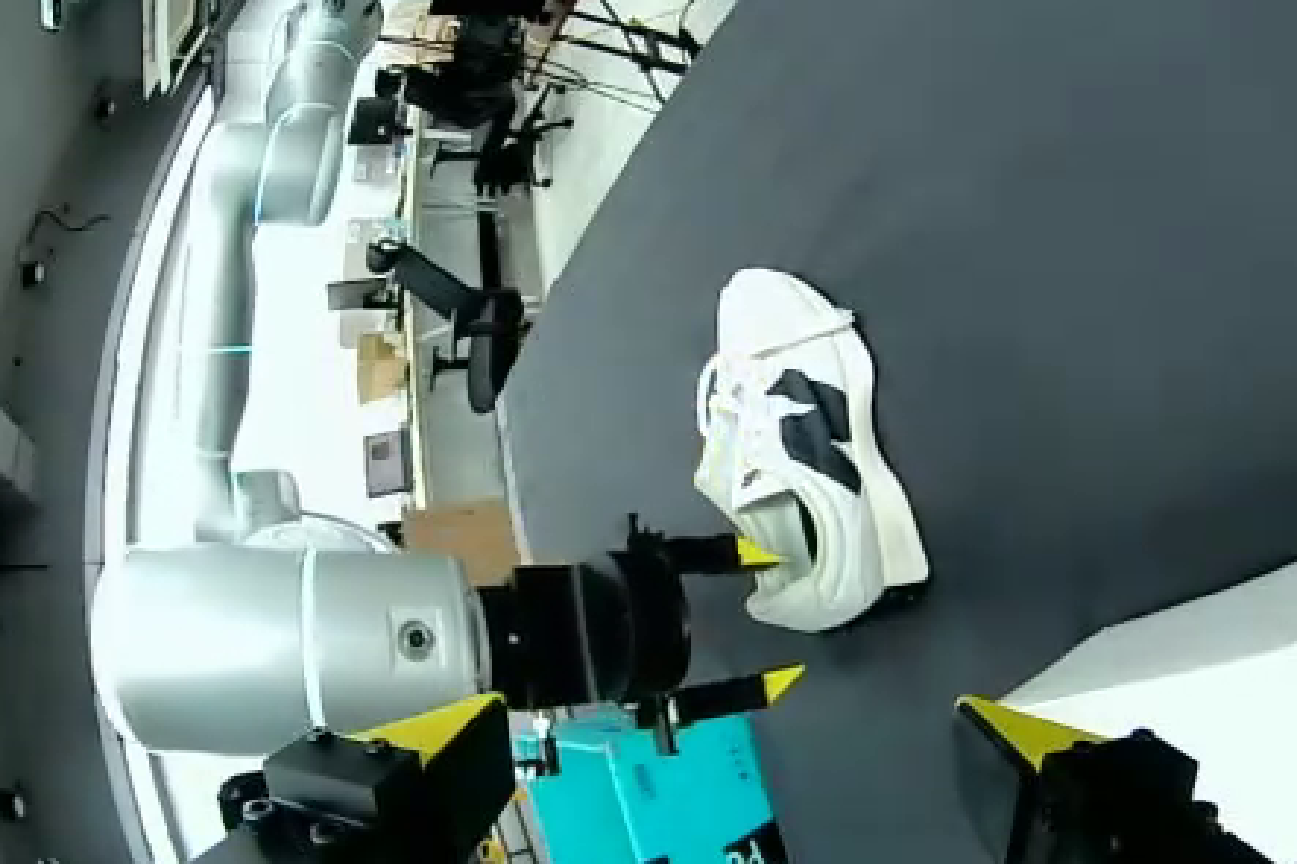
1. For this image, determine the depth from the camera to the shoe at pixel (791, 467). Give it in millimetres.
~397 millimetres.
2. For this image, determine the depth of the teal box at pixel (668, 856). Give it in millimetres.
~502 millimetres.
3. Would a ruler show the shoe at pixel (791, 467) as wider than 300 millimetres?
No.
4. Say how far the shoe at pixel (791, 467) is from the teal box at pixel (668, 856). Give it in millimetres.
~392 millimetres.
